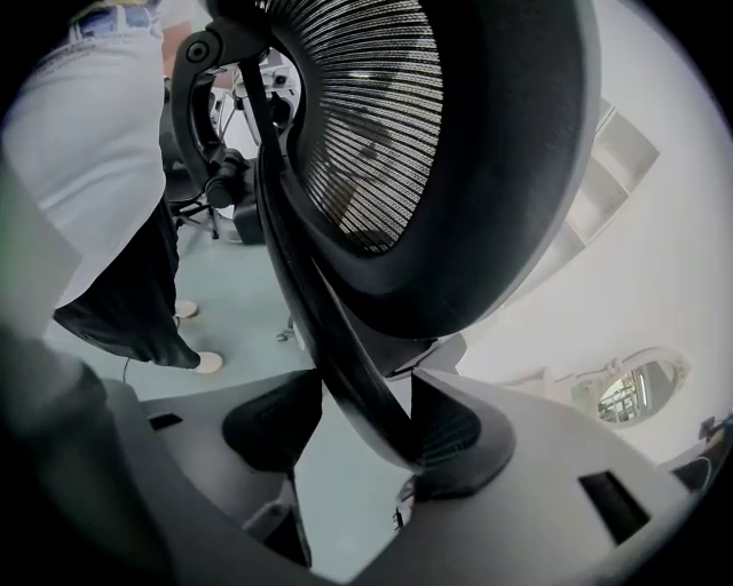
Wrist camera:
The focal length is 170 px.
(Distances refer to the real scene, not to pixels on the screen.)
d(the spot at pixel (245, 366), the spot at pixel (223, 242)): 94.6 centimeters
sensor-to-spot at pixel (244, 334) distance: 81.9 centimeters
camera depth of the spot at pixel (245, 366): 73.9 centimeters
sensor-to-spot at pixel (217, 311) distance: 81.6 centimeters
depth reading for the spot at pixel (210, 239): 103.0 centimeters
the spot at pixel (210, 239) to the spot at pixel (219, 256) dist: 22.6 centimeters
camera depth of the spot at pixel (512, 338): 84.9 centimeters
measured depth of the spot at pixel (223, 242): 106.4 centimeters
